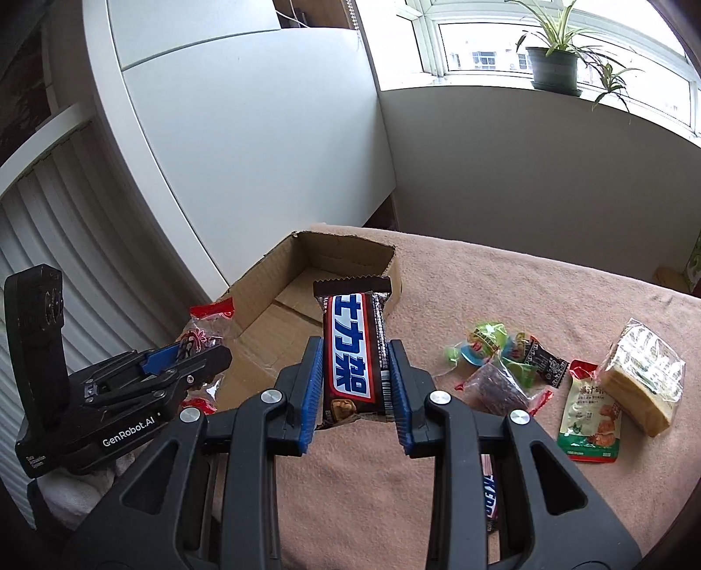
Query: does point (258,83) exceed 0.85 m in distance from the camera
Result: No
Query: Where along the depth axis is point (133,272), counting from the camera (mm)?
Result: 344 mm
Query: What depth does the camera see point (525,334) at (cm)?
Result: 21.0 cm
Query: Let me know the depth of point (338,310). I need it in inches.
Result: 5.0 in
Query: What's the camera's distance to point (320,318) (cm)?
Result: 31.4 cm
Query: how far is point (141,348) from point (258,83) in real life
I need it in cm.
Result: 50.8 cm
